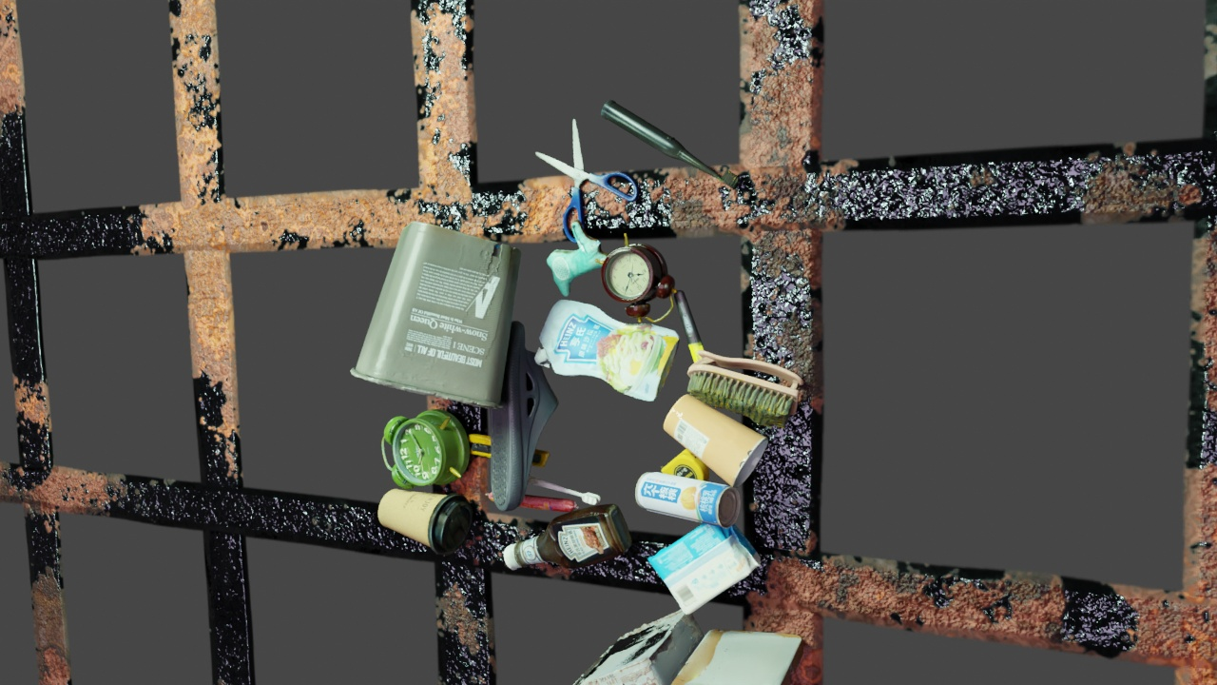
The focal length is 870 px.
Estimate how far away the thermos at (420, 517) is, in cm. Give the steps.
Edges: (385, 493), (468, 535)
Real size across the view ≈ 14.3 cm
Size in the image = √((468 - 385)² + (535 - 493)²) = 93 px
Distance = focal length × real size / size in the image = 870 × 14.3 / 93 = 133.8 cm
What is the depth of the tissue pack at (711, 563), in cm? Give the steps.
Edges: (667, 588), (745, 537)
Real size across the view ≈ 12.4 cm
Size in the image = √((745 - 667)² + (588 - 537)²) = 93 px
Distance = focal length × real size / size in the image = 870 × 12.4 / 93 = 116.0 cm
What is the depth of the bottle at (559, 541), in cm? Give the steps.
Edges: (503, 557), (627, 525)
Real size across the view ≈ 18.4 cm
Size in the image = √((627 - 503)² + (557 - 525)²) = 128 px
Distance = focal length × real size / size in the image = 870 × 18.4 / 128 = 125.1 cm
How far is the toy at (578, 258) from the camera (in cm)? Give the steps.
Edges: (599, 241), (556, 285)
Real size across the view ≈ 8.6 cm
Size in the image = √((599 - 556)² + (285 - 241)²) = 62 px
Distance = focal length × real size / size in the image = 870 × 8.6 / 62 = 120.7 cm
